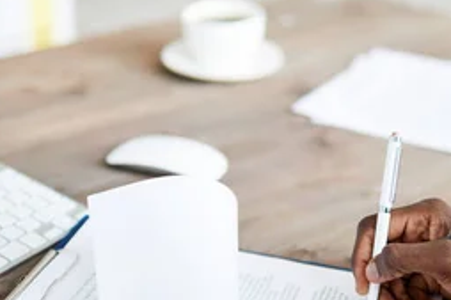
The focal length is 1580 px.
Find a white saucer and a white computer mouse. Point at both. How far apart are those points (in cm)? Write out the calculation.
White saucer: pixel (196, 71), depth ≈ 159.7 cm
White computer mouse: pixel (169, 157), depth ≈ 138.9 cm
Gap across the image ≈ 8.5 cm
Depth gap = 159.7 - 138.9 = 20.8 cm
Straight-line distance = sqrt(gap across the image^2 + depth gap^2) = sqrt(8.5^2 + 20.8^2) = 22.5 cm
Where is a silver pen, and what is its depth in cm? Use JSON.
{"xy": [384, 212], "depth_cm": 122.3}
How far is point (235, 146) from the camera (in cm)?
145.8
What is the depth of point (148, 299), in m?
1.10
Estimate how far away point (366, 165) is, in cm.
143.2
